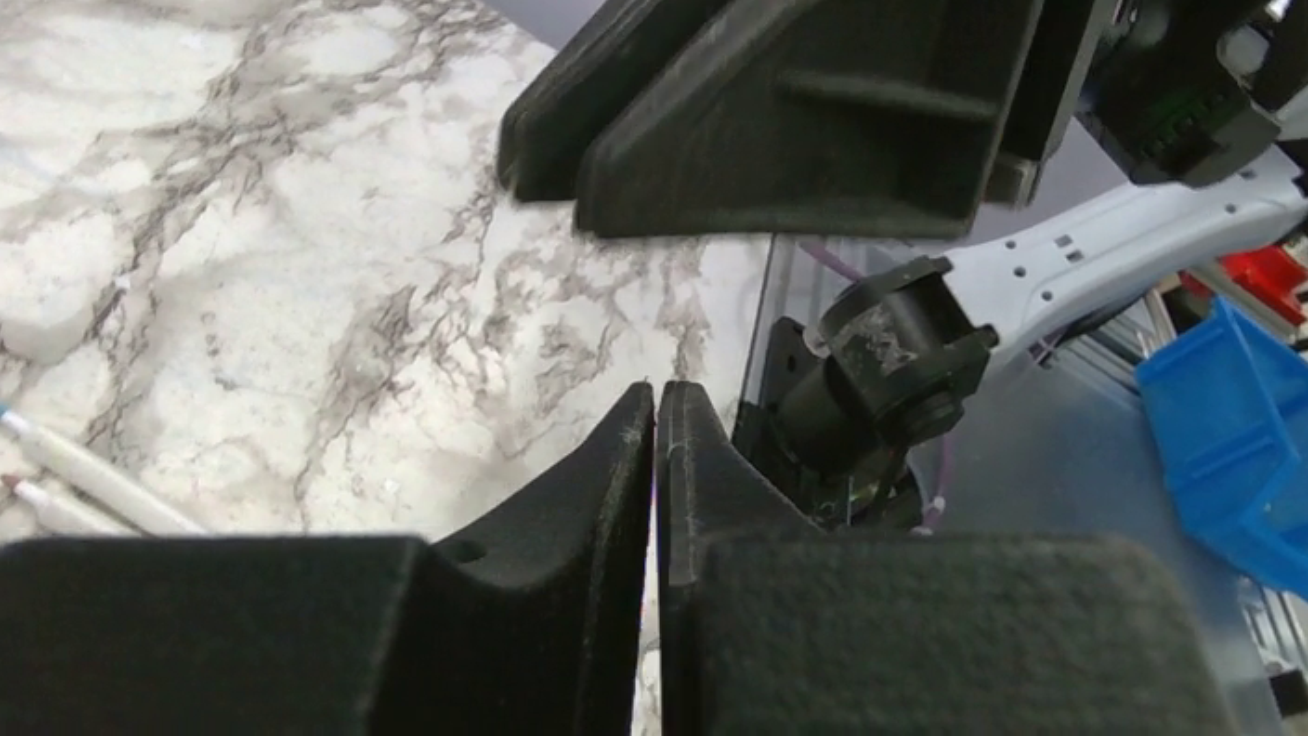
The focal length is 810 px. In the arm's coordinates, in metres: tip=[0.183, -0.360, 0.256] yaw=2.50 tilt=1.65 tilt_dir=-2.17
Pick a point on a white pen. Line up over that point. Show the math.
White pen: pixel (52, 448)
Spot straight below the gripper: below the image
Error right in the image ~ -0.134 m
Error up in the image ~ 0.079 m
Image right, in the arm's axes = (cos(yaw), sin(yaw)) = (cos(2.50), sin(2.50)) = (-0.801, 0.598)
Image up, in the arm's axes = (-sin(yaw), cos(yaw)) = (-0.598, -0.801)
Move = error right * image right + error up * image up = -0.134 * (-0.801, 0.598) + 0.079 * (-0.598, -0.801) = (0.060, -0.143) m
New position = tip + move = (0.183, -0.360) + (0.060, -0.143) = (0.243, -0.503) m
Length of the move = sqrt(0.060**2 + (-0.143)**2) = 0.155 m
Lined up to begin with (within 0.02 m)? 0.155 >= 0.02, so no
